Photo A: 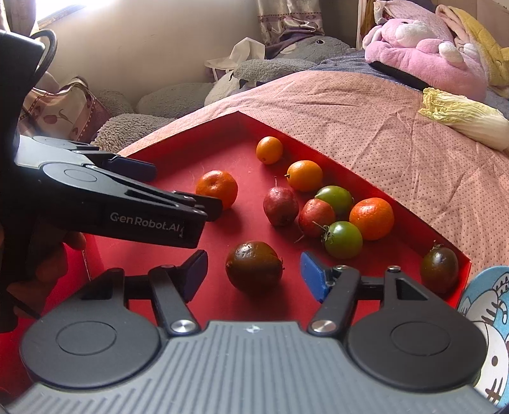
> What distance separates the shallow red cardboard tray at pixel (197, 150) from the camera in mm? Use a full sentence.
From the viewpoint of this photo, the shallow red cardboard tray at pixel (197, 150) is 300 millimeters away.
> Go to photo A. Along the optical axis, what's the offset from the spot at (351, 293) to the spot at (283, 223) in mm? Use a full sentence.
Measured from the camera, the spot at (283, 223) sits behind the spot at (351, 293) by 132 millimeters.
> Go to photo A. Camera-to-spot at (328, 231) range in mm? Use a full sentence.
The distance between the lens and the spot at (328, 231) is 182 millimeters.
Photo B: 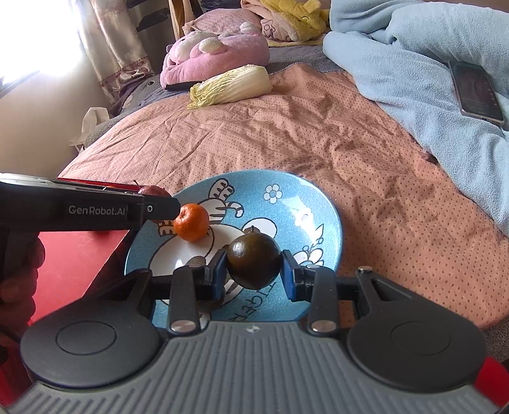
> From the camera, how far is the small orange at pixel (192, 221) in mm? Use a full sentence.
The estimated depth of the small orange at pixel (192, 221) from the camera is 230 millimeters.
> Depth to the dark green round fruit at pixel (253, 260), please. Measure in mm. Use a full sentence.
In this image, the depth of the dark green round fruit at pixel (253, 260) is roughly 124 millimeters.
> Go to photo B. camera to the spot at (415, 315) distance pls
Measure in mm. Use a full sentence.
Looking through the camera, the spot at (415, 315) is about 52 millimeters away.
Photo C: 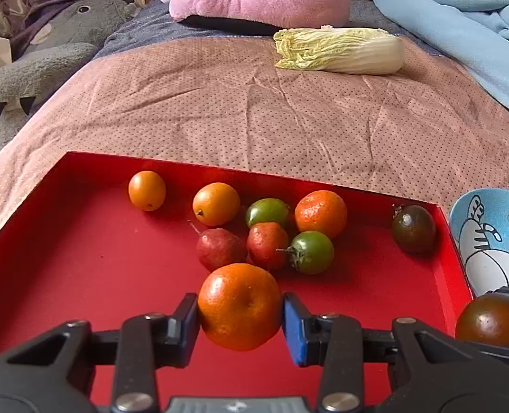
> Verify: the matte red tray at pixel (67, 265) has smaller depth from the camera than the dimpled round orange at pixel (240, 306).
no
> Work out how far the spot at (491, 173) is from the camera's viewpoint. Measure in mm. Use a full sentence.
In this image, the depth of the spot at (491, 173) is roughly 345 millimeters.
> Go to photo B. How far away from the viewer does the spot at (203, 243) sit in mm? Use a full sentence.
The range from the camera to the spot at (203, 243) is 241 millimeters.
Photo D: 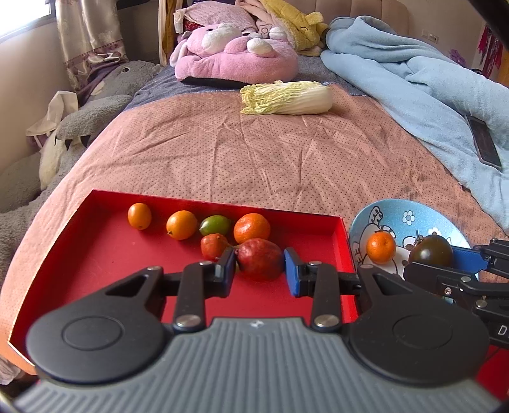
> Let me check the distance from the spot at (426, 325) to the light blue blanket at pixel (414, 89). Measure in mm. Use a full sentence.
The segment joining the spot at (426, 325) and the light blue blanket at pixel (414, 89) has a length of 626 millimeters.
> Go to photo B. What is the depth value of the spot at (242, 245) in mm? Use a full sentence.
As far as I can tell, the spot at (242, 245) is 129 millimeters from the camera.
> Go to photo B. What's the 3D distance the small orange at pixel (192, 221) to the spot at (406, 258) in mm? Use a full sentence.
In the real scene, the small orange at pixel (192, 221) and the spot at (406, 258) are separated by 205 millimeters, point to point.
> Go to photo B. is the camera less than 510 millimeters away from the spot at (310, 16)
no
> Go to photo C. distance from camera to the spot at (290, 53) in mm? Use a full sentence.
The spot at (290, 53) has a depth from the camera of 514 millimeters.
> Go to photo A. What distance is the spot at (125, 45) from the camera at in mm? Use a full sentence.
The spot at (125, 45) has a depth from the camera of 843 millimeters.
